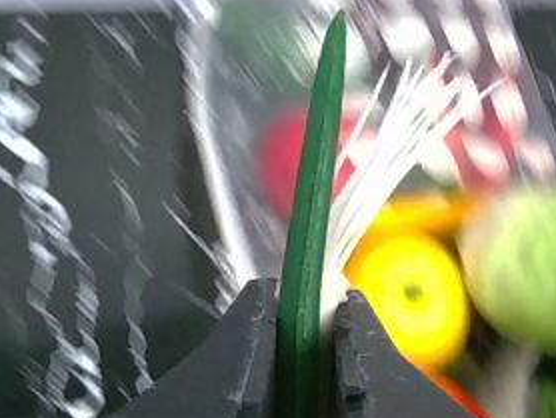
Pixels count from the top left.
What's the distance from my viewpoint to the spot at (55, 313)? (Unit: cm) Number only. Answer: 45.2
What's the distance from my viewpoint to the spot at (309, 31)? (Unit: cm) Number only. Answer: 48.8
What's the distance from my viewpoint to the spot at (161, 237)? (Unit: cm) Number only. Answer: 48.4
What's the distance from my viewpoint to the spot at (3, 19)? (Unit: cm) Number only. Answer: 52.0
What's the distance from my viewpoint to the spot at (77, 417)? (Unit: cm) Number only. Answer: 43.1
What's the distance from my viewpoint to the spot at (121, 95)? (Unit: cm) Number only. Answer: 51.7
